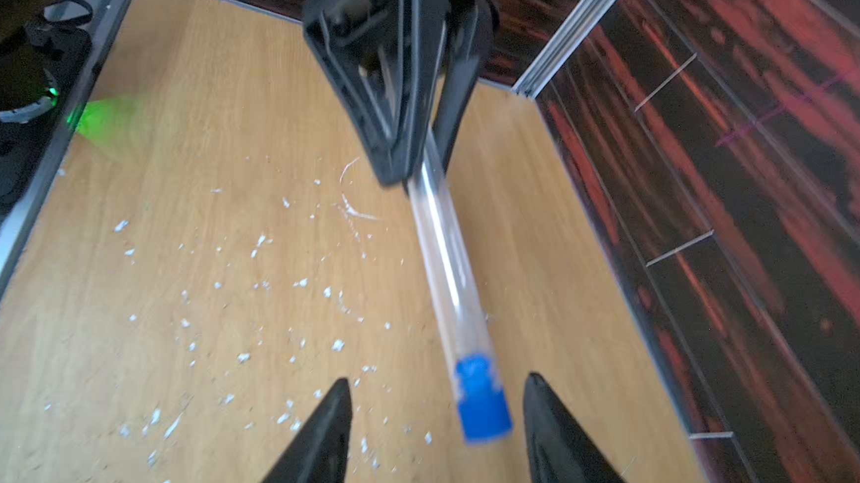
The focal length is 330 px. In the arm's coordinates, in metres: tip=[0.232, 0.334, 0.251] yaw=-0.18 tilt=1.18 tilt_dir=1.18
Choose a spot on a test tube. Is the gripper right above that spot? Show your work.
Test tube: pixel (481, 409)
Where the gripper would land: (294, 449)
Gap right in the picture ≈ 0.017 m
Gap up in the picture ≈ -0.003 m
Picture right, in the arm's axes = (cos(yaw), sin(yaw)) = (cos(-0.18), sin(-0.18)) = (0.984, -0.179)
Picture up, in the arm's axes = (-sin(yaw), cos(yaw)) = (0.179, 0.984)
Move = gap right × picture right + gap up × picture up = 0.017 × (0.984, -0.179) + (-0.003) × (0.179, 0.984) = (0.016, -0.006) m
New position = tip + move = (0.232, 0.334) + (0.016, -0.006) = (0.248, 0.328) m
Distance to move = √(0.016² + (-0.006)²) = 0.017 m
Lined up (within 0.02 m)? 0.017 < 0.02, so yes
